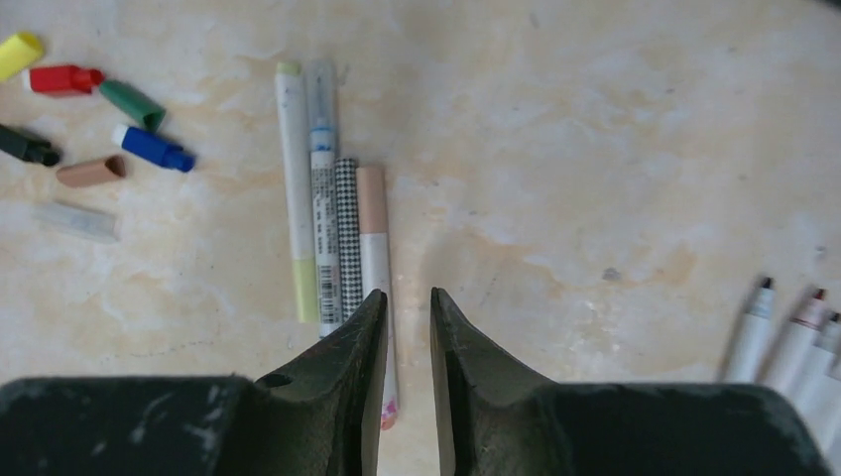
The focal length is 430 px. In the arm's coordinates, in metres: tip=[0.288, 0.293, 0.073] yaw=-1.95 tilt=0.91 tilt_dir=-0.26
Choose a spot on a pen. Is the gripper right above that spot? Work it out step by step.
Pen: at (288, 76)
Spot straight below the gripper: (428, 288)
Error right in the picture ≈ -0.065 m
Error up in the picture ≈ 0.098 m
Picture right, in the arm's axes = (cos(yaw), sin(yaw)) = (cos(-1.95), sin(-1.95)) = (-0.370, -0.929)
Picture up, in the arm's axes = (-sin(yaw), cos(yaw)) = (0.929, -0.370)
Move = error right × picture right + error up × picture up = -0.065 × (-0.370, -0.929) + 0.098 × (0.929, -0.370) = (0.115, 0.024) m
Target = tip + move = (0.288, 0.293) + (0.115, 0.024) = (0.403, 0.317) m
Length of the move = √(0.115² + 0.024²) = 0.117 m
Lined up (within 0.02 m)? 0.117 ≥ 0.02, so no
